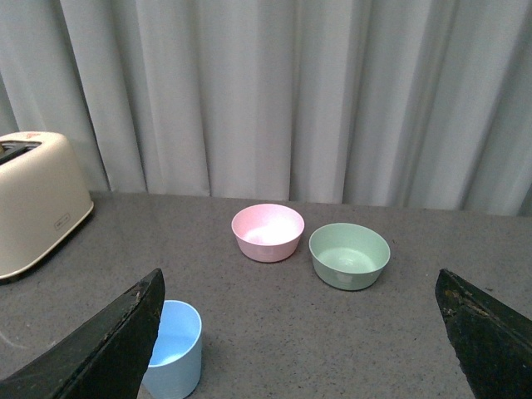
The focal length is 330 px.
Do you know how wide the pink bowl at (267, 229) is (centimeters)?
11.2 centimetres
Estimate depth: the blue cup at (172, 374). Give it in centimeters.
30.3 centimetres
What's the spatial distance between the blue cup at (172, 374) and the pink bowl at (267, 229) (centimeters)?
32.7 centimetres
